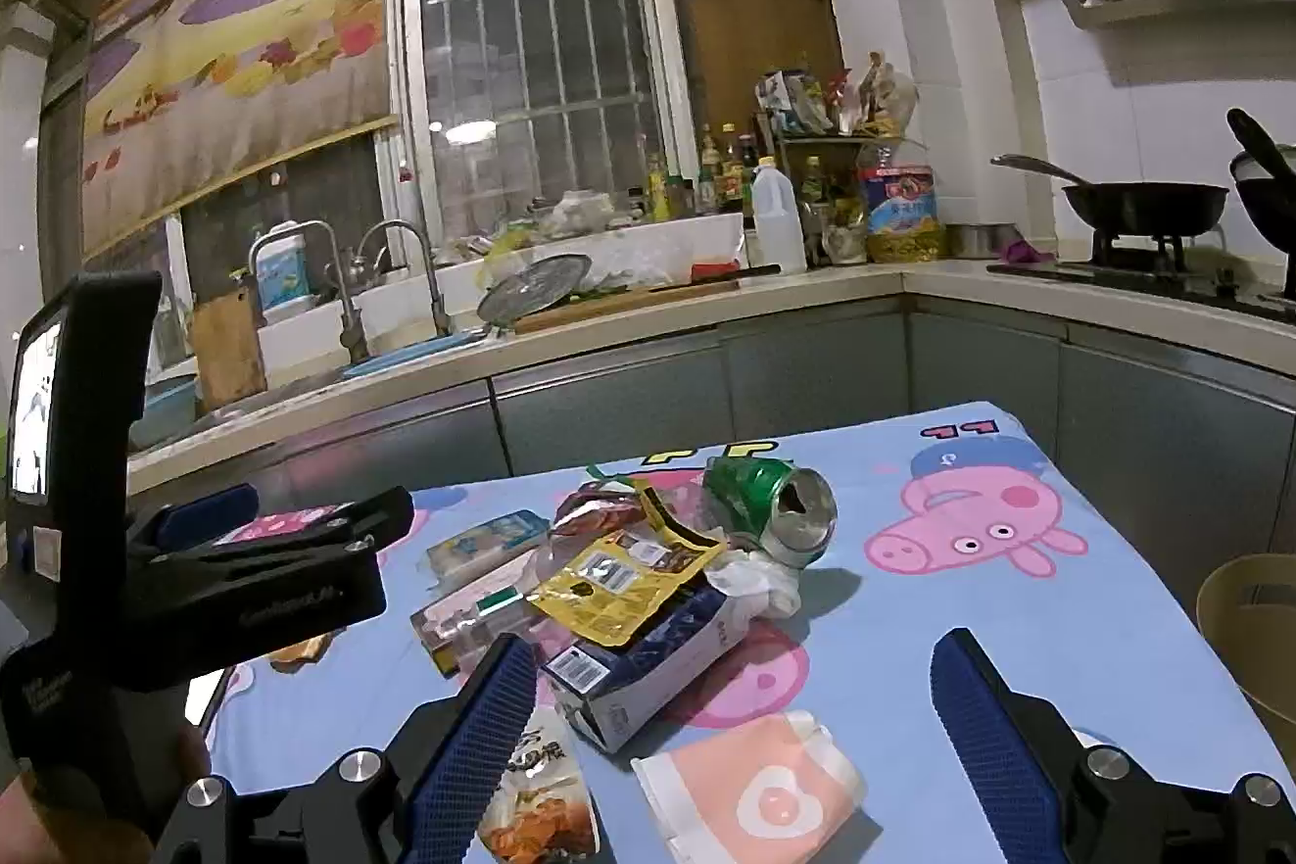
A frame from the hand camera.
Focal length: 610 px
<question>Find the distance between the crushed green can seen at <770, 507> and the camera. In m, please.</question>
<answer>The depth is 0.357 meters.</answer>
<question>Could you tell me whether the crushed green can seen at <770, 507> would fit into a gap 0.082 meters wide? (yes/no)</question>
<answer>Yes.</answer>
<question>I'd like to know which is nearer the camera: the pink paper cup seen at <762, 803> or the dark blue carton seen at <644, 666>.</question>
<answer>The pink paper cup, it seems.</answer>
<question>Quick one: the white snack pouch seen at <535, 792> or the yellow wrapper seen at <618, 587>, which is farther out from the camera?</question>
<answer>The yellow wrapper is further.</answer>
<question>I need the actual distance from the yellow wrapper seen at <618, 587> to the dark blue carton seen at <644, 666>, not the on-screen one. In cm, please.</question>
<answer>Straight line: 5.9 centimeters.</answer>
